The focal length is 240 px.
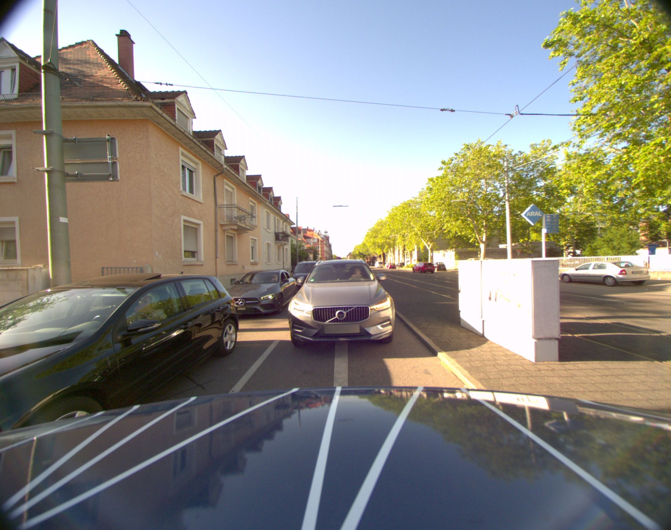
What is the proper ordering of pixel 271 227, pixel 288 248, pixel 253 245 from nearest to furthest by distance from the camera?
pixel 253 245, pixel 271 227, pixel 288 248

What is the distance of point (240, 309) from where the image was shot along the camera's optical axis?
6.99 meters

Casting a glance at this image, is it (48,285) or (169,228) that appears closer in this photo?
(48,285)

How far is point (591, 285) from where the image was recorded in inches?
586

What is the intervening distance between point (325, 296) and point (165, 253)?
29.0 feet

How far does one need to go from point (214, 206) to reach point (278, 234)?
501 inches

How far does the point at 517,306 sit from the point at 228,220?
54.1 ft

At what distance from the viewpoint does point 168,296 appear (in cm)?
320

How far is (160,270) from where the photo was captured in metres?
9.85

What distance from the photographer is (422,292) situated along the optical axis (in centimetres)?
1196

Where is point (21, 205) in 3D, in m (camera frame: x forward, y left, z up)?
(9.41, 11.97, 2.25)

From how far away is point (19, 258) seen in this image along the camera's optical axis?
9464 millimetres

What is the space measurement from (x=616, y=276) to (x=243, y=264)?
23.0m

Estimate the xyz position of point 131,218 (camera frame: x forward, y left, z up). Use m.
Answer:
(9.34, 7.77, 1.77)

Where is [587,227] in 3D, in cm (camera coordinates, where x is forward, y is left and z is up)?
(4528, -4797, 709)

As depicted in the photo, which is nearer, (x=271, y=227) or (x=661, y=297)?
(x=661, y=297)

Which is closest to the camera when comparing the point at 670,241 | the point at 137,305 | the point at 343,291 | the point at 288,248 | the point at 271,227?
the point at 137,305

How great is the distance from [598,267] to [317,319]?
19512mm

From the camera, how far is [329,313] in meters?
3.83

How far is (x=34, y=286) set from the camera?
588 centimetres

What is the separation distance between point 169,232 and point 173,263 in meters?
1.29

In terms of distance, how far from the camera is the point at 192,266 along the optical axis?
11805 millimetres

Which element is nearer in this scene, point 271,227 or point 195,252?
point 195,252
